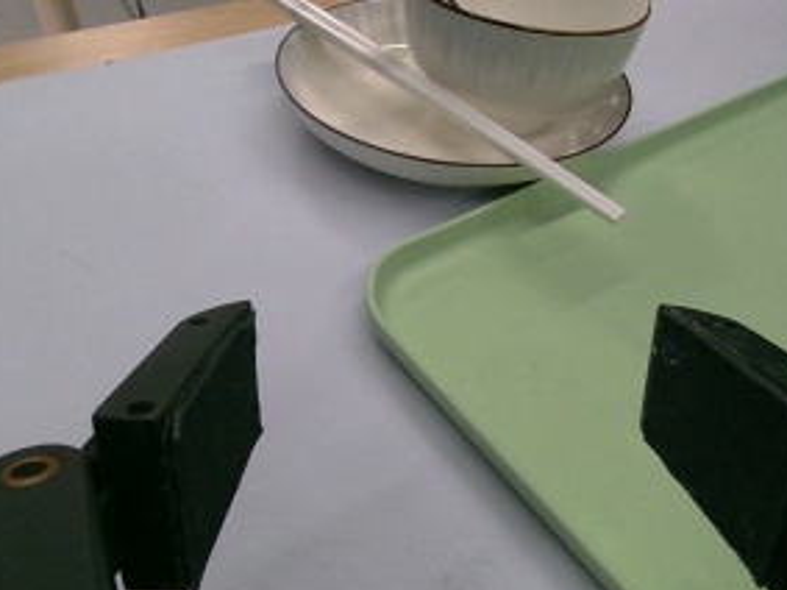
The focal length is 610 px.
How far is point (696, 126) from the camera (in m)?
0.333
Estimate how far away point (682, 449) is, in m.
0.095
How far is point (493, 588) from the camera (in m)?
0.170
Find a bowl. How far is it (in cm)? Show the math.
Position in the image: (529, 57)
Endpoints: (421, 66), (624, 66)
Size in pixels = 624 − 421 = 203 px
True size ≈ 9.2 cm
Distance = focal length × true size ÷ size in pixels = 610 × 9.2 ÷ 203 = 27.6 cm
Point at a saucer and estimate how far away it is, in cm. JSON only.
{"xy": [382, 126], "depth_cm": 31.6}
